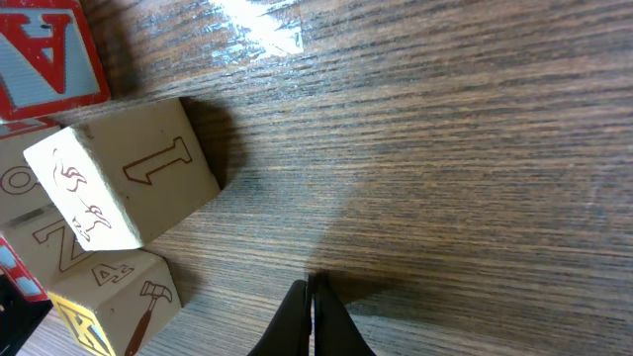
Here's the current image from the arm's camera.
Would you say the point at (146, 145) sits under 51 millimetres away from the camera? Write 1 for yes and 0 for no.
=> 0
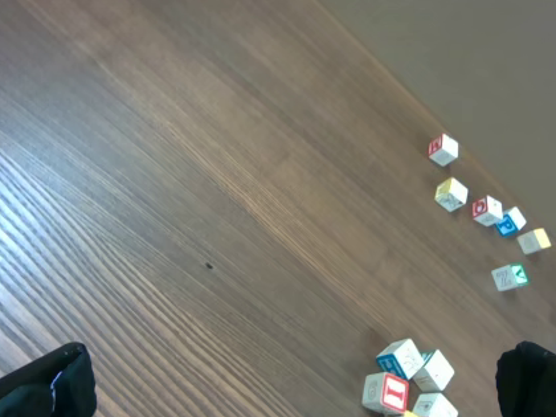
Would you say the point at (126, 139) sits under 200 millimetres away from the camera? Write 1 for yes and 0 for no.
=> 0
